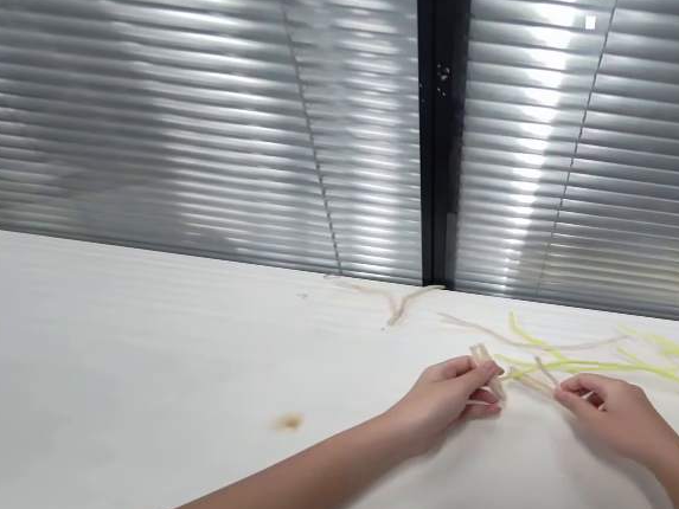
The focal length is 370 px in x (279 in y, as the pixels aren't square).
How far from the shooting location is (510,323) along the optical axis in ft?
1.49

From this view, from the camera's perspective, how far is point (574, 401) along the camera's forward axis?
0.26m

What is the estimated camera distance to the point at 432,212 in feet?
1.71

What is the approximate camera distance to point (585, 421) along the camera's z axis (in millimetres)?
244

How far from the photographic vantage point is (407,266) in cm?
62.4

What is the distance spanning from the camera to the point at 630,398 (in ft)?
0.74

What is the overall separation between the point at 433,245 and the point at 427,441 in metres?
0.36

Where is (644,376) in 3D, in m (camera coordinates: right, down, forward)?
(0.300, 0.166, 0.291)

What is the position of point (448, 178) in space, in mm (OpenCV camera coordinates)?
(130, -130, 489)

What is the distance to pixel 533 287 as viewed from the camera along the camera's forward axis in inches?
21.95

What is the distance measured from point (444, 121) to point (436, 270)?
0.851ft

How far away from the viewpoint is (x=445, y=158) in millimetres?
470

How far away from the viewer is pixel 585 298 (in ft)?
1.68

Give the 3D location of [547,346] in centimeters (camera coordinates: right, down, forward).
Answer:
(23.9, 14.7, 40.4)

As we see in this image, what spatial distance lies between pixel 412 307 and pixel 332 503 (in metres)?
0.32

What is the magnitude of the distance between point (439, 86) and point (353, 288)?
359 millimetres
